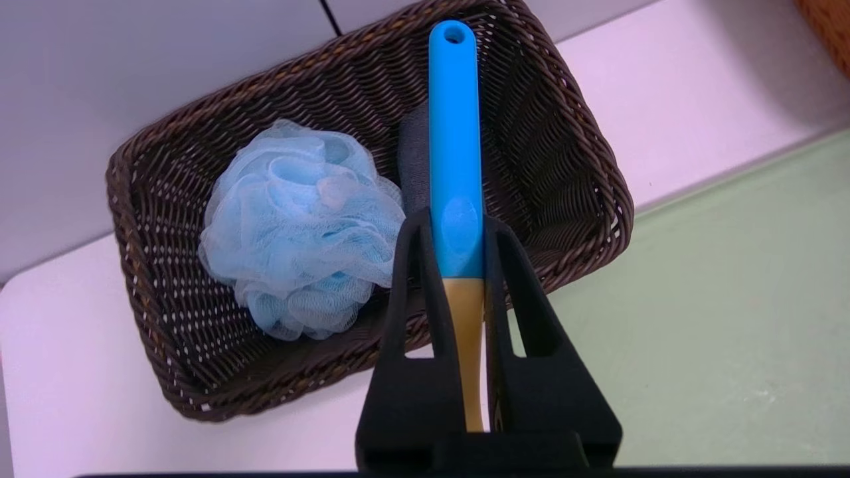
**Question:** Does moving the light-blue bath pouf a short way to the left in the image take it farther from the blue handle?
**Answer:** yes

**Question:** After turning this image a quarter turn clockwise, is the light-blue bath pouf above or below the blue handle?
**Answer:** above

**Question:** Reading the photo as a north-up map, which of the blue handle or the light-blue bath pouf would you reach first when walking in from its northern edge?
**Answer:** the blue handle

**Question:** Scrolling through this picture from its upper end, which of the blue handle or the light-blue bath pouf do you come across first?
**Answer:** the blue handle

